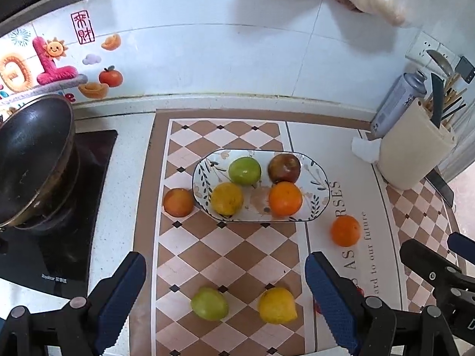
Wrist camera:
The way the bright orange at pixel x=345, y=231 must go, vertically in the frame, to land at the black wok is up.
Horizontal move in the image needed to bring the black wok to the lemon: right.
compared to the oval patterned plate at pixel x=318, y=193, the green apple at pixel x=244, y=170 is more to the left in this shot.
